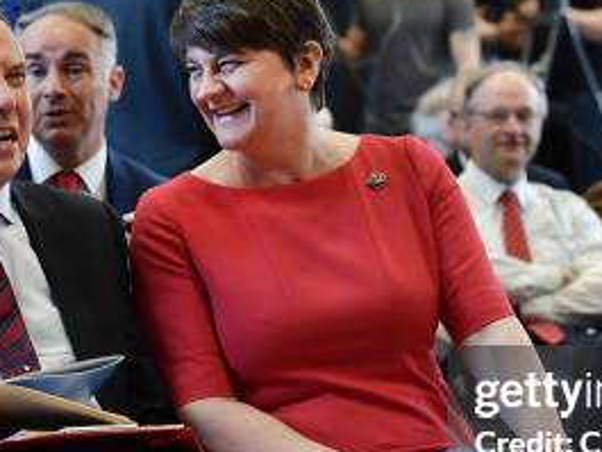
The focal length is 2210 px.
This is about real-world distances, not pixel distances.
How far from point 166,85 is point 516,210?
1105 mm

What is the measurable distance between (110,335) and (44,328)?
0.09m

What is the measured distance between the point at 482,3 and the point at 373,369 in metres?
5.79

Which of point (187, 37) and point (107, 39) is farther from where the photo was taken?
point (107, 39)

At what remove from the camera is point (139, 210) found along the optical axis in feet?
10.5

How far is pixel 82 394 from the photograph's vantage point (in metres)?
2.83

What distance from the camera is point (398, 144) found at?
3.29 metres

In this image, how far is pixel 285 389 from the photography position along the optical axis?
10.2 ft

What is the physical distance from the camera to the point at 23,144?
3114 millimetres

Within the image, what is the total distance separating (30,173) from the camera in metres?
4.30

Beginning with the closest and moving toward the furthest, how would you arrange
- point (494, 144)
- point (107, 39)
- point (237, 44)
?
point (237, 44)
point (107, 39)
point (494, 144)

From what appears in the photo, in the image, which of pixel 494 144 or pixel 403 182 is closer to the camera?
pixel 403 182

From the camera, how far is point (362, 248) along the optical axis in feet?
10.4

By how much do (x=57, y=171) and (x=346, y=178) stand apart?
1134mm

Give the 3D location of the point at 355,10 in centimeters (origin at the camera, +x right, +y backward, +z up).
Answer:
(23, -940, 92)

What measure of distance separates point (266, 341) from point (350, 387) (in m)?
0.14

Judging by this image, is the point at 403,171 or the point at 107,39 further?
the point at 107,39

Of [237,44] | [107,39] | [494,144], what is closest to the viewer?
[237,44]

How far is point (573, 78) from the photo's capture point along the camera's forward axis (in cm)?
759

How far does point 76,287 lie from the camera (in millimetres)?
3147

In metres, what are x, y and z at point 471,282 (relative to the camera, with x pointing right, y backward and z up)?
(0.25, -3.21, -0.08)

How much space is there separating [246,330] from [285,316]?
0.06 m

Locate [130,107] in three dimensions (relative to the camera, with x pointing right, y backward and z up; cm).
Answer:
(-37, -480, 26)
